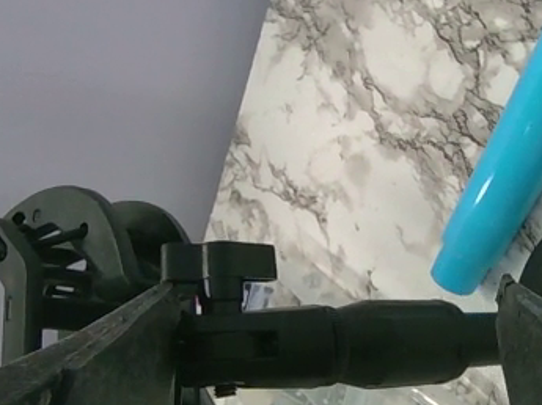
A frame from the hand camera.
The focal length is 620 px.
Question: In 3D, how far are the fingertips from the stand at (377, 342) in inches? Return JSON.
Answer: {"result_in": 0.8}

